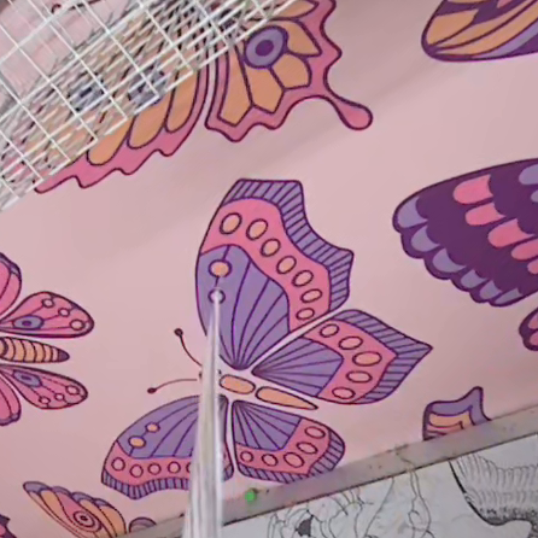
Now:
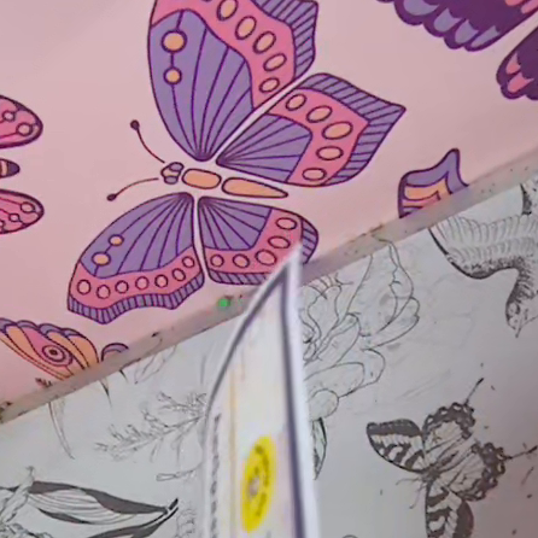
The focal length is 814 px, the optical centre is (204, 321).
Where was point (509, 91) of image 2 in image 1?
[531, 343]
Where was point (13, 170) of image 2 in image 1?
[63, 357]
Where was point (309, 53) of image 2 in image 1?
[344, 292]
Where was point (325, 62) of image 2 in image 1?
[358, 300]
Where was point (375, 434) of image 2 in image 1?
out of view
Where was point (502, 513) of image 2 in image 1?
out of view
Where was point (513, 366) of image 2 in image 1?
out of view
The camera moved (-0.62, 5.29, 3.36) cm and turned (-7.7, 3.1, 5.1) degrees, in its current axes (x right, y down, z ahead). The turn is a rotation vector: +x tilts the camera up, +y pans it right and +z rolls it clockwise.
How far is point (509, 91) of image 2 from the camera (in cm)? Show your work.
In image 1: (531, 343)
Lens distortion: small, but non-square pixels can throw off triangulation
Estimated depth ≈ 46.9 cm
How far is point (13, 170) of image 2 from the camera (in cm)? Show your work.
In image 1: (63, 357)
Lens distortion: small, but non-square pixels can throw off triangulation
Estimated depth ≈ 56.2 cm
